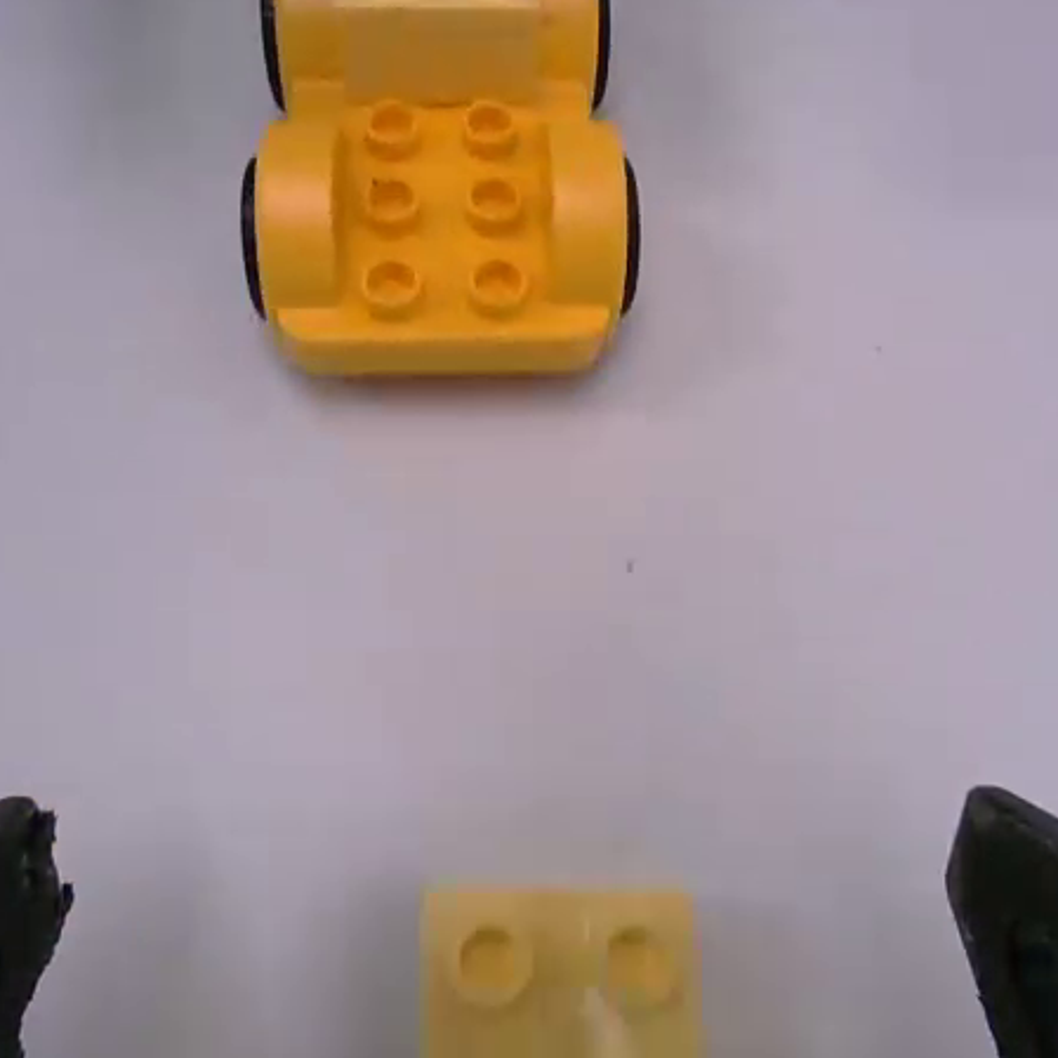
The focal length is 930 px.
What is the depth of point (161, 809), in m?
0.128
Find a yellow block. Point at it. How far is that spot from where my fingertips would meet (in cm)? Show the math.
Where the fingertips would meet: at (504, 847), depth ≈ 9.5 cm
Yellow block: at (559, 969), depth ≈ 10.3 cm
Forward = object depth − fingertip depth = 10.3 − 9.5 = 0.8 cm
Right of the fingertips ≈ 0.6 cm
Down from the fingertips ≈ 1.7 cm
Straight-line distance = √(forward² + right² + down²) = √(0.8² + 0.6² + 1.7²) = 2.0 cm
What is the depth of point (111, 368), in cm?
15.6
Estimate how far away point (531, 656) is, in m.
0.139
